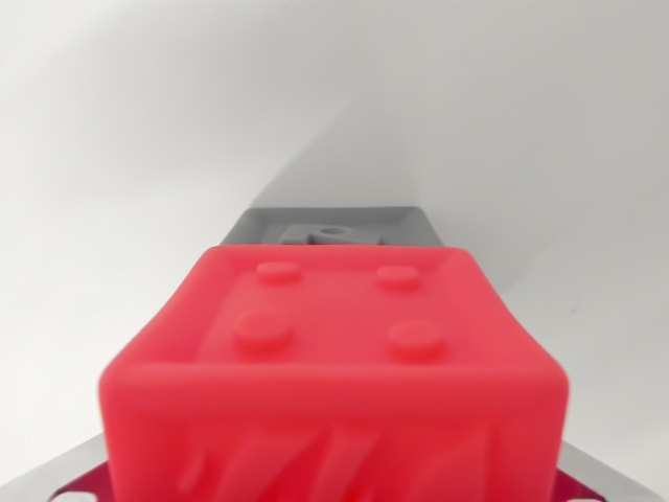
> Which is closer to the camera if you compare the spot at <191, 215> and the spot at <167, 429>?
spot at <167, 429>
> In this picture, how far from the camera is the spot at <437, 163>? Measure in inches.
6.2
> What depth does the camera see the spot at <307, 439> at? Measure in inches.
2.6
